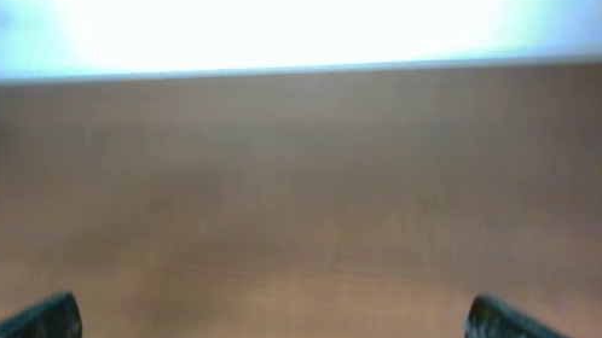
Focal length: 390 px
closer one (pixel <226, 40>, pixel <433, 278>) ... pixel <433, 278>
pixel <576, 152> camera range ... 52.4 cm
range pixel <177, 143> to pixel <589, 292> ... 54.5 cm
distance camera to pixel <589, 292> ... 39.9 cm
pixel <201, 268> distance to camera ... 44.9 cm
